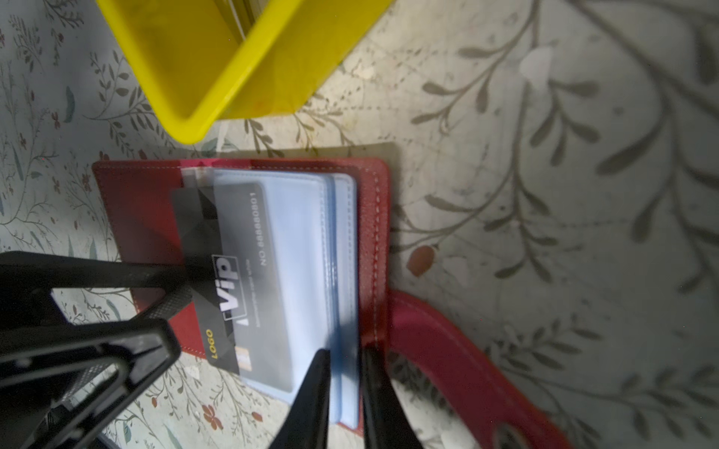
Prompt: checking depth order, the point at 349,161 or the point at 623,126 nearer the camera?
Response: the point at 623,126

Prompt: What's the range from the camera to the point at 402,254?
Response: 0.084 m

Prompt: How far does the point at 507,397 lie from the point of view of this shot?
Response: 0.076 m

